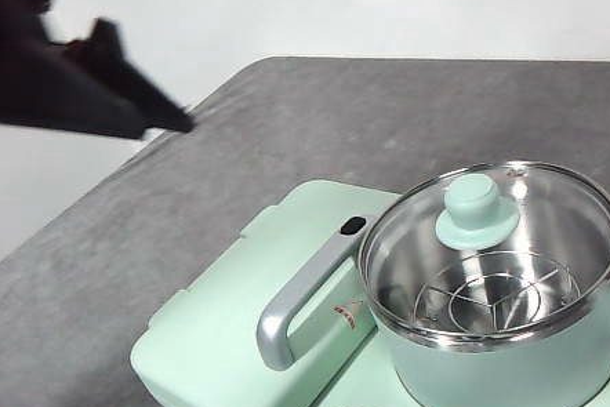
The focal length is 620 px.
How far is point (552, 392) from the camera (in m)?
0.36
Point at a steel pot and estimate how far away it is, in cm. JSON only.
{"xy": [503, 304], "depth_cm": 37.9}
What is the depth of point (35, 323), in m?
0.74
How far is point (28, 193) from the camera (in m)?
1.51
